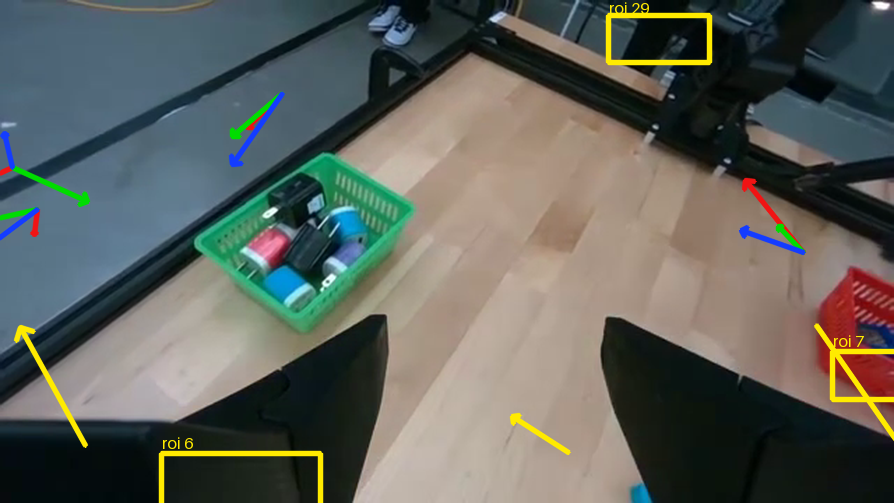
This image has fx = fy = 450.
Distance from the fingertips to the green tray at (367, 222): 361 mm.
